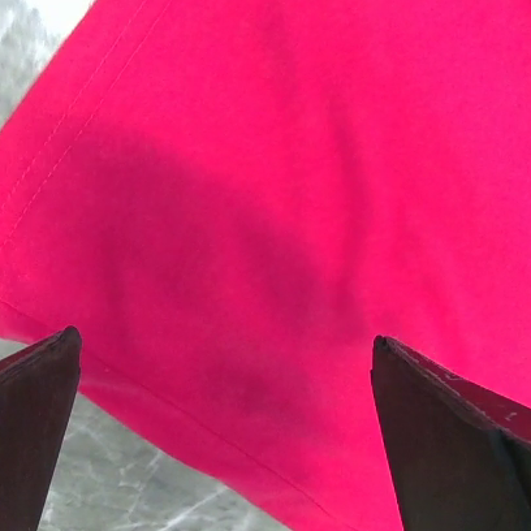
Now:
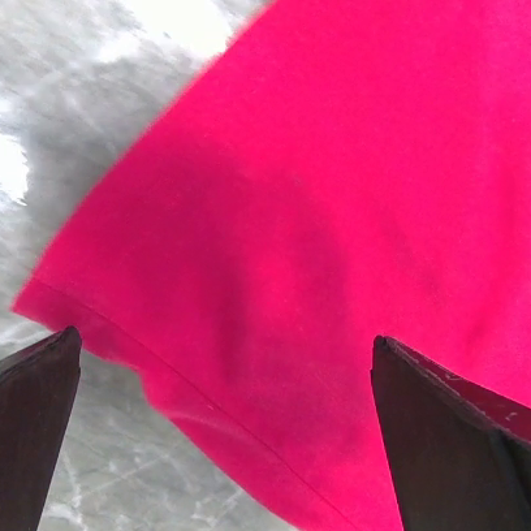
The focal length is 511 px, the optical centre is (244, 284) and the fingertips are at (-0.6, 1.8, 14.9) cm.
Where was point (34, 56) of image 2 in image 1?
out of view
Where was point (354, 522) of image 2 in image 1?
[274, 469]
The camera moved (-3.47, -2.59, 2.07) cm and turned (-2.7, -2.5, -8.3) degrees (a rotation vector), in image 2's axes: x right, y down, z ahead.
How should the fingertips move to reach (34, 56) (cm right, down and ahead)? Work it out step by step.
In image 1: out of view, so can't triangulate
Estimated depth ≈ 13.8 cm
Right of the camera = (x − centre x) × depth ÷ focal length = (34 − 244) × 13.8 ÷ 511 = -5.7 cm
Down from the camera = (y − centre y) × depth ÷ focal length = (56 − 284) × 13.8 ÷ 511 = -6.2 cm
Offset = (right, down, depth) − fingertips = (-5.7, -6.2, 13.8) − (-0.6, 1.8, 14.9) = (-5.1, -8.0, -1.1) cm
Is that point where the fingertips would close? no
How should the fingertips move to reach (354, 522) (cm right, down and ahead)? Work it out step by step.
In image 1: (274, 469)
Lens distortion: small
With the camera's turn undone = (274, 469) rotated by (2.7, 2.5, 8.3) degrees = (271, 447)
Parallax in x = 271 − 354 = -83 px
Pixels from centre = 271 − 244 = 27 px
Depth = (focal length × move right − pixels from centre × move ahead) ÷ parallax = (511 × (-3.47) − 27 × 2.07) ÷ (-83) = (-1773.17 − 55.89) ÷ (-83) = -1829.06 ÷ (-83) = 22.0 cm
Right of the camera = (x − centre x) × depth ÷ focal length = (354 − 244) × 22.0 ÷ 511 = 4.7 cm
Down from the camera = (y − centre y) × depth ÷ focal length = (522 − 284) × 22.0 ÷ 511 = 10.2 cm
Offset = (right, down, depth) − fingertips = (4.7, 10.2, 22.0) − (-0.6, 1.8, 14.9) = (5.3, 8.4, 7.1) cm
Is that point where the fingertips would close? no
